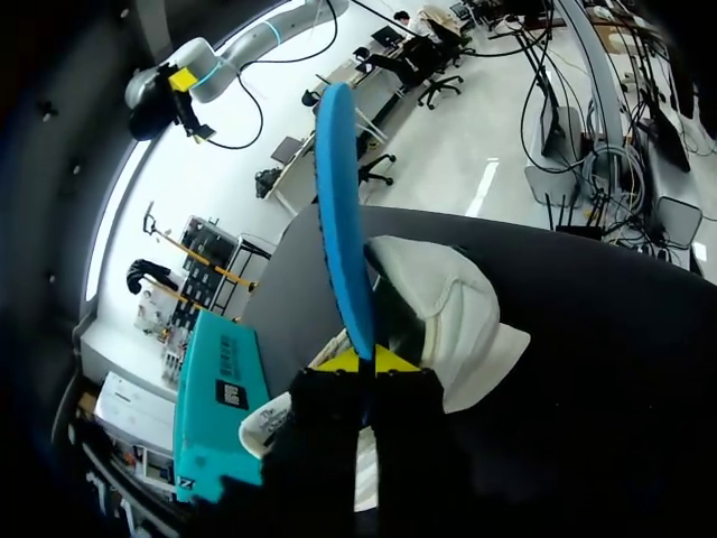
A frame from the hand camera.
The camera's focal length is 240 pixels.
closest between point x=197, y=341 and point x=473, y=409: Point x=473, y=409
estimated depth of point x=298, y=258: 56.0 centimetres
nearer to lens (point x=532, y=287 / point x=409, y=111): Point x=532, y=287
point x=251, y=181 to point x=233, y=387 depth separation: 232.6 centimetres
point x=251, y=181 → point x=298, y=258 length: 265.8 centimetres
